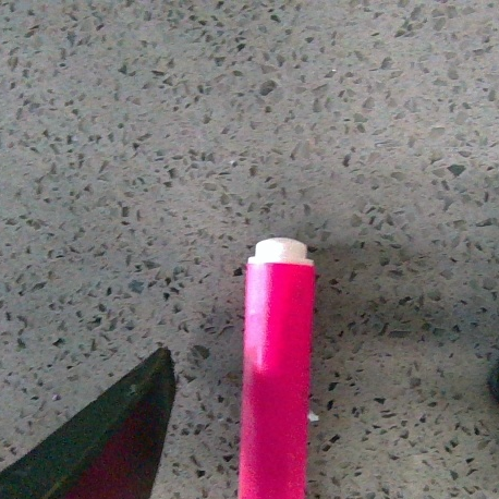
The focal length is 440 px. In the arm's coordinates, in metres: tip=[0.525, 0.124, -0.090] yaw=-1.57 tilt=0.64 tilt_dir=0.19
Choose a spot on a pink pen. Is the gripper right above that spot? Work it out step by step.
Pink pen: at (276, 380)
Where the gripper would land: (327, 361)
Gap right in the picture ≈ -0.011 m
Gap up in the picture ≈ -0.003 m
Picture right, in the arm's axes = (cos(yaw), sin(yaw)) = (cos(-1.57), sin(-1.57)) = (0.001, -1.000)
Picture up, in the arm's axes = (-sin(yaw), cos(yaw)) = (1.000, 0.001)
Move = gap right · picture right + gap up · picture up = -0.011 · (0.001, -1.000) + (-0.003) · (1.000, 0.001) = (-0.003, 0.011) m
Goal = tip + move = (0.525, 0.124) + (-0.003, 0.011) = (0.522, 0.135) m
Length of the move = √((-0.003)² + 0.011²) = 0.011 m
Lined up (within 0.02 m)? 0.011 < 0.02, so yes
